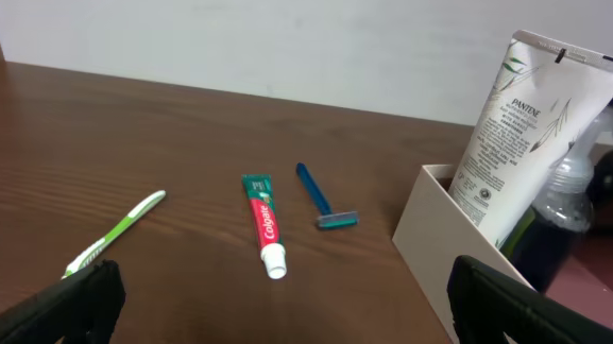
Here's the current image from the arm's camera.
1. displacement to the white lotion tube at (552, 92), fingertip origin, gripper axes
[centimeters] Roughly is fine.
You'd move 17 centimeters to the right, 1 centimeter up and 13 centimeters forward.
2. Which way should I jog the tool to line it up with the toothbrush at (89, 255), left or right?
That's left.
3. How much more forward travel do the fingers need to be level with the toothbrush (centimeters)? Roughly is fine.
Looks like 15 centimeters.
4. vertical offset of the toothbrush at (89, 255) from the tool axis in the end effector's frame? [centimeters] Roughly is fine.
In the end effector's frame, the vertical correction needed to align with the toothbrush at (89, 255) is 13 centimeters down.
